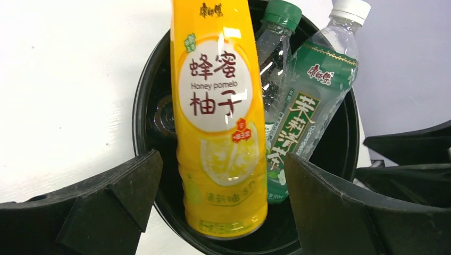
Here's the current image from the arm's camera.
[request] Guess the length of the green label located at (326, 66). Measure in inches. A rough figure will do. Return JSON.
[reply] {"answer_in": 2}
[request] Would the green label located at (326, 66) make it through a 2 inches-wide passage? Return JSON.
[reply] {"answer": true}
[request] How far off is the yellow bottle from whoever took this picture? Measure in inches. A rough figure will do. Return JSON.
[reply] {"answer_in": 5}
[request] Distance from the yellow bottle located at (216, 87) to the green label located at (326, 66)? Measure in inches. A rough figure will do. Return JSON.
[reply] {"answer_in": 5}
